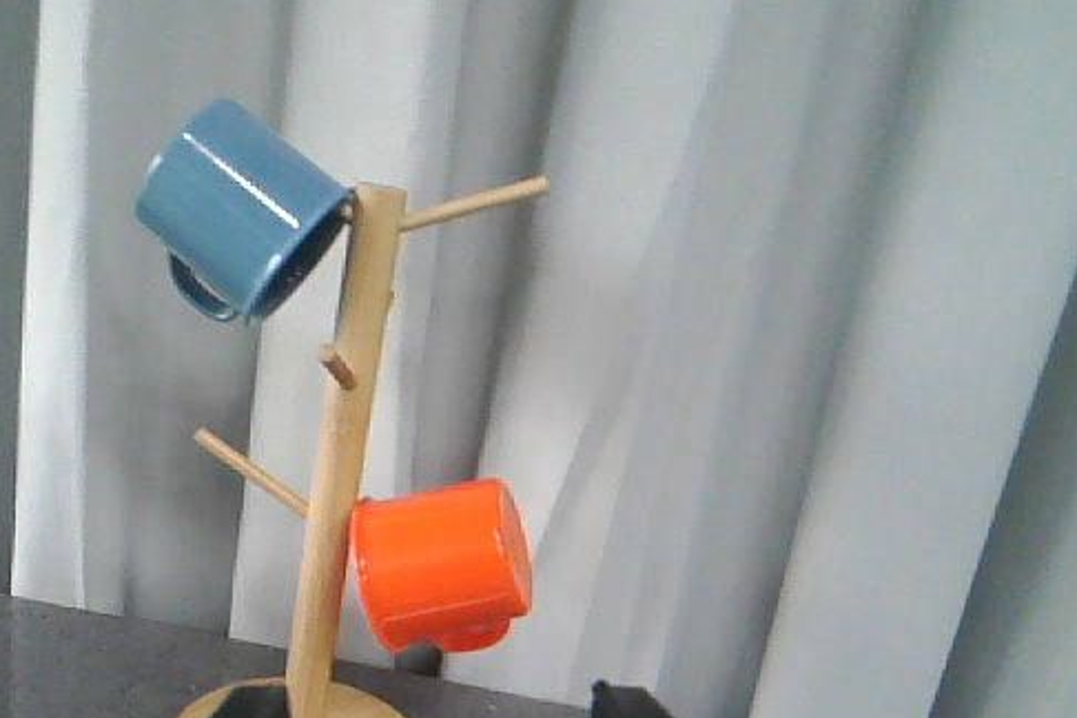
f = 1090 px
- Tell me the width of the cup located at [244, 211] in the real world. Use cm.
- 7.8 cm
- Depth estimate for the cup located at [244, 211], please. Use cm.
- 44.6 cm
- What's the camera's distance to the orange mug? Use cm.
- 47.6 cm
